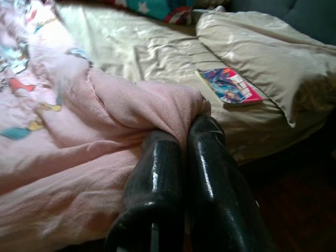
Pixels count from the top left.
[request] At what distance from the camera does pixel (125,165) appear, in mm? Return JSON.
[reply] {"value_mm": 102}
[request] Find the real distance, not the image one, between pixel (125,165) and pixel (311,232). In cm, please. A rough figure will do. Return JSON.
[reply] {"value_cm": 114}
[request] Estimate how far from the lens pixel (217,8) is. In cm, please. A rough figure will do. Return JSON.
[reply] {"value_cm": 121}
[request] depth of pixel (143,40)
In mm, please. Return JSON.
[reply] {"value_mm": 924}
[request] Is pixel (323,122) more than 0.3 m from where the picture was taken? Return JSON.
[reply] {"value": true}
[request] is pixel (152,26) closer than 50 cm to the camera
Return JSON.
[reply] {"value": false}
